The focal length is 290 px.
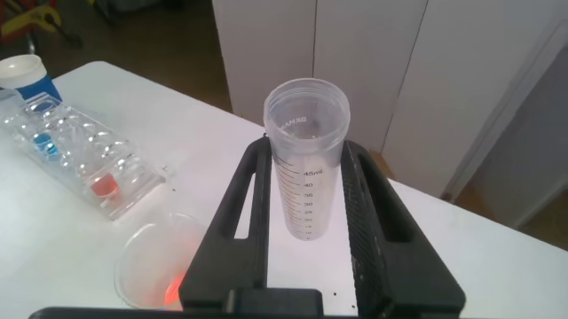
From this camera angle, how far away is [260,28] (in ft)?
3.889

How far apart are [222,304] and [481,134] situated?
0.933 m

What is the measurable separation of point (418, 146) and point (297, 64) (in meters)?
0.631

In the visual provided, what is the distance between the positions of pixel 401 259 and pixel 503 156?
3.992ft

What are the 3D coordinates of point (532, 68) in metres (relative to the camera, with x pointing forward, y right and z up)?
(0.648, 0.569, 0.214)

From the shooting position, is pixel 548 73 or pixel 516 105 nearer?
pixel 516 105

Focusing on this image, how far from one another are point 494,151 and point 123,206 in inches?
47.31

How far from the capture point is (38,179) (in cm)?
42.8

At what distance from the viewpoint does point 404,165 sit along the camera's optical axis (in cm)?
120.4

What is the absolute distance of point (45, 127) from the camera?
404 mm

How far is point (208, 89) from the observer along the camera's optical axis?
192.1 centimetres

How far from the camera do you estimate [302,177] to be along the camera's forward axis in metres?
0.129

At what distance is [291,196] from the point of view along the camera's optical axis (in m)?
0.145

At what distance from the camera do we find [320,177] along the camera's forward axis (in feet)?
0.426

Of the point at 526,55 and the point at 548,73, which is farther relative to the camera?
the point at 548,73

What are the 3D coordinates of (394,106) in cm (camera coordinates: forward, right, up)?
(120.9, 47.4, 23.6)

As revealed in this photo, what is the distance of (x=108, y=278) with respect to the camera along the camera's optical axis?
32.3 centimetres

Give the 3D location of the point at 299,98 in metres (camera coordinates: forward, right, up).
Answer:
(0.127, 0.008, 0.028)

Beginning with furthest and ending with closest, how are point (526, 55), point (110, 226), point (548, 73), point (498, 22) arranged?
point (548, 73)
point (498, 22)
point (526, 55)
point (110, 226)

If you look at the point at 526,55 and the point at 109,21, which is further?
the point at 109,21

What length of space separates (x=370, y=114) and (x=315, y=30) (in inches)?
17.20

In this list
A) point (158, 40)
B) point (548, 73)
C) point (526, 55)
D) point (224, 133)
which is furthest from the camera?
point (158, 40)

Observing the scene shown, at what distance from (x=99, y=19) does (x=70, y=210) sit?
3.165 metres
